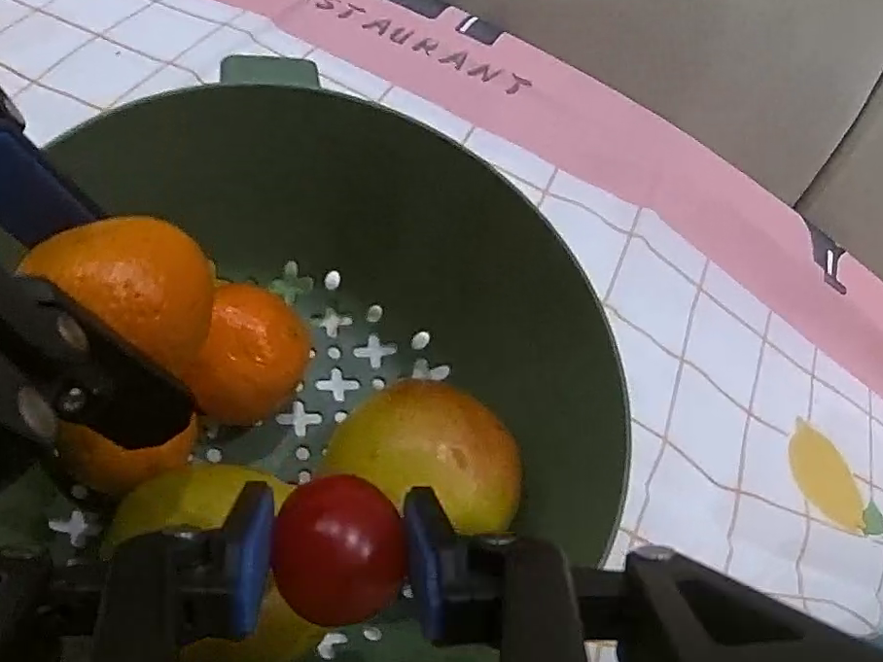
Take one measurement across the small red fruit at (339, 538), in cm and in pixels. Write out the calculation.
Physical size ~ 3.0 cm
Opposite edges: (339, 475), (339, 627)
Apparent size = 627 - 475 = 152 px
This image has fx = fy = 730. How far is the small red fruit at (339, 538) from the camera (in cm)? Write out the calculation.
Depth = focal length * physical size / apparent size = 730 * 3.0 / 152 = 14.4 cm
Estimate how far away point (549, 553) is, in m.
0.096
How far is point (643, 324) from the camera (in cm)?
31.9
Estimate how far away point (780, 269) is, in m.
0.357
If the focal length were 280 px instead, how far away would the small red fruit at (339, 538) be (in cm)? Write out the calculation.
Depth = focal length * physical size / apparent size = 280 * 3.0 / 152 = 5.5 cm
